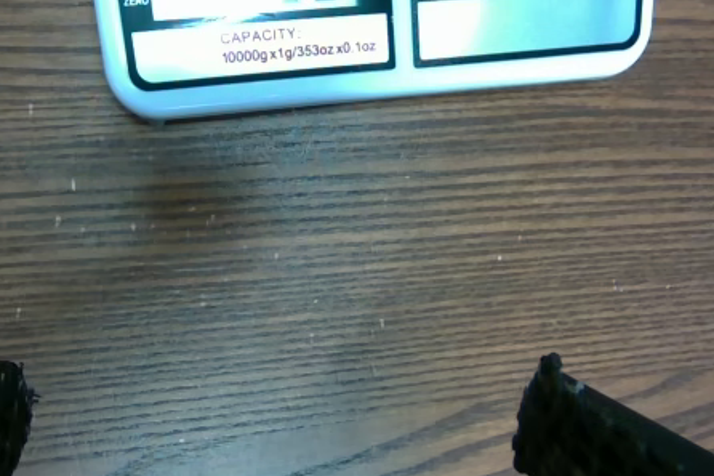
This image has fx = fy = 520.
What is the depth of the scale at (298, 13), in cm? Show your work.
Real size ≈ 15.1 cm
Edges: (98, 20), (650, 20)
Size in pixels = 650 - 98 = 552 px
Depth = focal length · real size / size in pixels = 520 · 15.1 / 552 = 14.2 cm
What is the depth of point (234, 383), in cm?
15.4
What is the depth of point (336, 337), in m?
0.16
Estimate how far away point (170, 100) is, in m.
0.13
